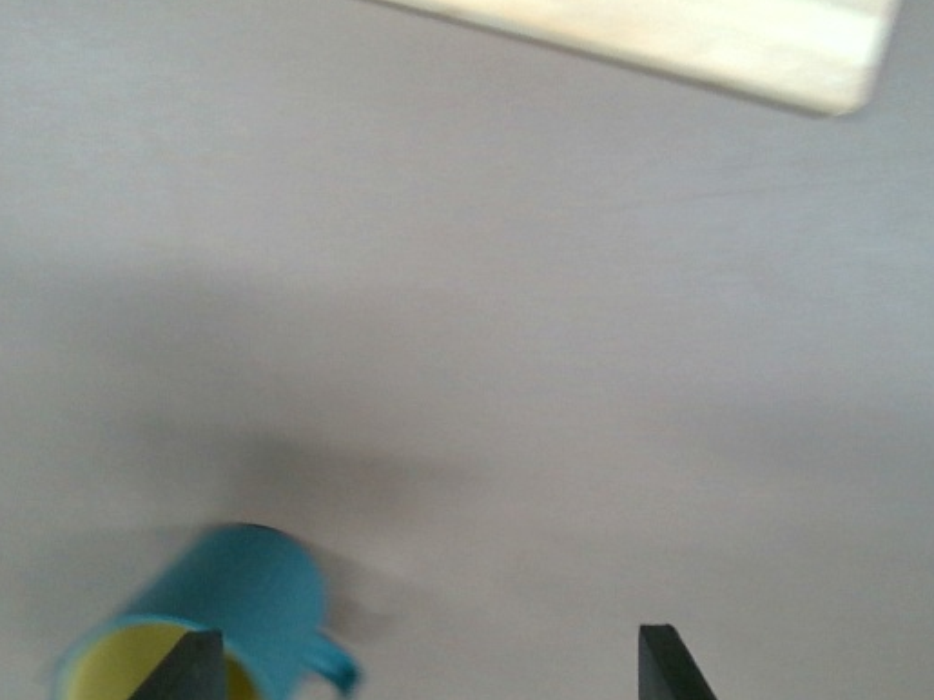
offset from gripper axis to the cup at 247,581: Left 8.2 cm, down 3.4 cm
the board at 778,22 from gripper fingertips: 27.6 cm
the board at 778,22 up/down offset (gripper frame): Up 19.3 cm
